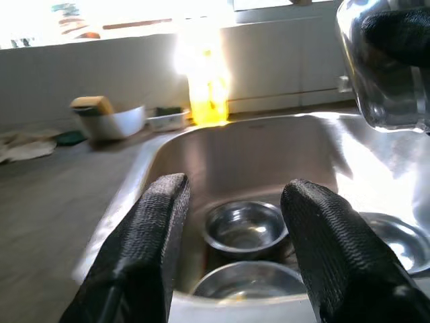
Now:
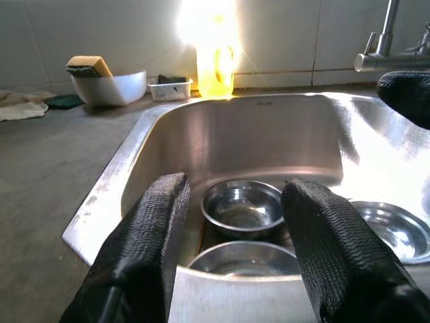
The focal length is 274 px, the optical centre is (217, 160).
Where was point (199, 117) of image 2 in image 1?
[195, 144]
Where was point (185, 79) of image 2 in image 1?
[179, 110]
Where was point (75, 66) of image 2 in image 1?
[80, 106]
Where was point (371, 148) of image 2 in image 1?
[362, 162]
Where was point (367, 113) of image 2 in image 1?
[354, 129]
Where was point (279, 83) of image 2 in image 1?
[270, 106]
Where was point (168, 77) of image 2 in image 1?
[164, 109]
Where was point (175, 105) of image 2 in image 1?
[173, 135]
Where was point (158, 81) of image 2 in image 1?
[156, 113]
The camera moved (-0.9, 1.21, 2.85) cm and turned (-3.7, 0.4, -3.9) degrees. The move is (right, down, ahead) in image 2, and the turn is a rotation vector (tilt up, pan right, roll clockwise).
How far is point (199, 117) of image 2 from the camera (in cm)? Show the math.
Same point in image 1: (195, 144)
Lens distortion: small
Without the rotation = (195, 144) rotated by (3.7, -0.4, 3.9) degrees = (195, 125)
Parallax in y = 125 − 117 = 8 px, too small to triangulate
Depth ≈ 53.9 cm
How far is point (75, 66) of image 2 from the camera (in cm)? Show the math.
Same point in image 1: (80, 106)
Lens distortion: small
Without the rotation = (80, 106) rotated by (3.7, -0.4, 3.9) degrees = (80, 78)
Parallax in y = 78 − 66 = 12 px
Pixels from centre = 78 − 160 = -82 px
Depth = (focal length × move down − pixels from centre × move ahead) ÷ parallax = (274 × 1.21 − (-82) × 2.85) ÷ 12 = (331.54 − (-233.7)) ÷ 12 = 565.24 ÷ 12 = 47.1 cm
